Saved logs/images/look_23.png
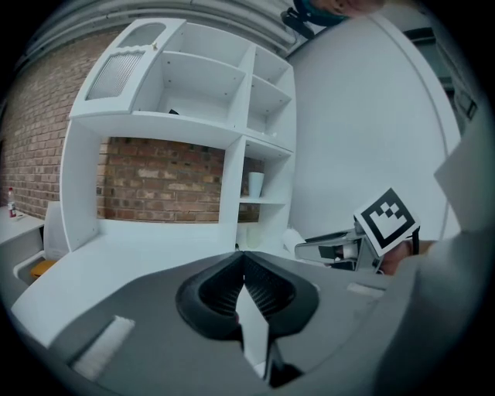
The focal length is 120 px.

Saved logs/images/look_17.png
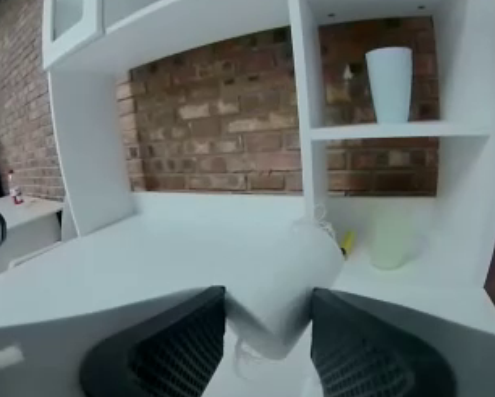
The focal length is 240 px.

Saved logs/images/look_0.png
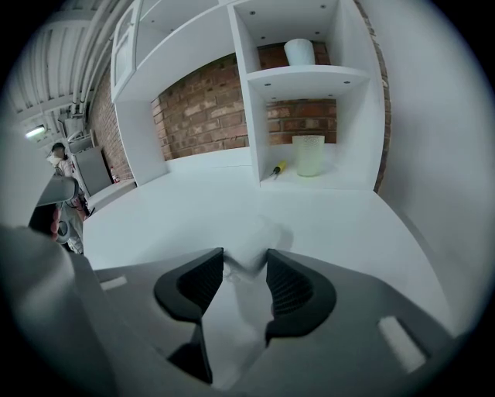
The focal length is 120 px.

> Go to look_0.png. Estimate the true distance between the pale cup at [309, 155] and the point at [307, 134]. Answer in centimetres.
29.9
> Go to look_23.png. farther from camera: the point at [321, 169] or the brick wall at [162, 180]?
point at [321, 169]
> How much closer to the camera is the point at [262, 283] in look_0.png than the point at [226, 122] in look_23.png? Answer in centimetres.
49.3
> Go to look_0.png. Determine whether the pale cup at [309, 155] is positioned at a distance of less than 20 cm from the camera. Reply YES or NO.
NO.
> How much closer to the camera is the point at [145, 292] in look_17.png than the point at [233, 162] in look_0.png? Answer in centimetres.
9.9
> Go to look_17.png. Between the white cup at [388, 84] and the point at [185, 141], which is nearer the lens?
white cup at [388, 84]
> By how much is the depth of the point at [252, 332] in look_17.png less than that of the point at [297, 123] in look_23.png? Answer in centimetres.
80.4
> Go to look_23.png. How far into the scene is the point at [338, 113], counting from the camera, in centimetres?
59.6
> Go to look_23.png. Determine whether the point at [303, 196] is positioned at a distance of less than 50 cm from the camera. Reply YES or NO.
NO.
